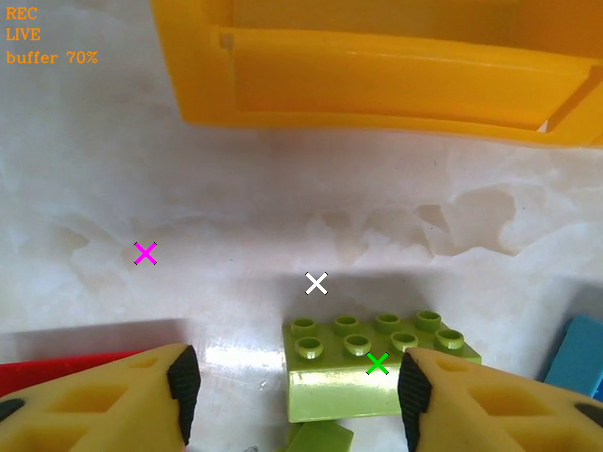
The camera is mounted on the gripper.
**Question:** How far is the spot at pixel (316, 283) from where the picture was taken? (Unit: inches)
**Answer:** 5.6 inches

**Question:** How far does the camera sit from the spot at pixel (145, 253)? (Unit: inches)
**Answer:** 5.3 inches

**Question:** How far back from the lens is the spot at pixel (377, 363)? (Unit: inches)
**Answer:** 4.7 inches

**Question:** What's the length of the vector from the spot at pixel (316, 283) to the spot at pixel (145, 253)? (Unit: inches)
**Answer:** 2.5 inches

